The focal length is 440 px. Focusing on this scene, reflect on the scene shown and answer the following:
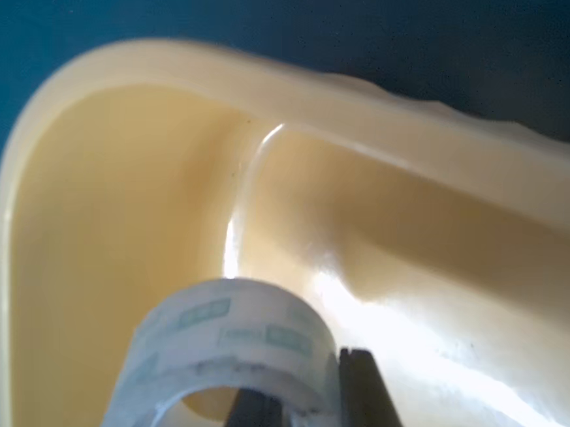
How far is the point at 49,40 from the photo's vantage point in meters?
0.169

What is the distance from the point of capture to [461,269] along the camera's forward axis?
0.363ft

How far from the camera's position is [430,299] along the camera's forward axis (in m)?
0.117

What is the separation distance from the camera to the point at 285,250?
13.5 cm

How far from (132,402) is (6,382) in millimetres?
44

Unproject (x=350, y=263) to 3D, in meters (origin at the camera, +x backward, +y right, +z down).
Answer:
(-0.126, 0.018, 0.012)

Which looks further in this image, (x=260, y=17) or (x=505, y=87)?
(x=260, y=17)

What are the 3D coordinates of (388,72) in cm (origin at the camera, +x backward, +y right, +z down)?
(-10.7, 2.6, -3.4)

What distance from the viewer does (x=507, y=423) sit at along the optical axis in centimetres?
11.7

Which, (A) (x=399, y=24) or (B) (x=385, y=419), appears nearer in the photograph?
(B) (x=385, y=419)

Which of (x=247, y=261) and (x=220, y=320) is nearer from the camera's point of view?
(x=220, y=320)

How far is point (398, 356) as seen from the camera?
0.127m

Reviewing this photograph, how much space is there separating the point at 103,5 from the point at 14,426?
0.122 m

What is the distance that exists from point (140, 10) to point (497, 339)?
140 mm

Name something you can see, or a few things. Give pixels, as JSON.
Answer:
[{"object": "clear transparent tape roll", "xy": [229, 327]}]

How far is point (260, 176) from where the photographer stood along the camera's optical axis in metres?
0.131

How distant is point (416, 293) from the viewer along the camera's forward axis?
11.9cm

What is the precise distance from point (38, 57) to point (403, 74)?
0.498 ft
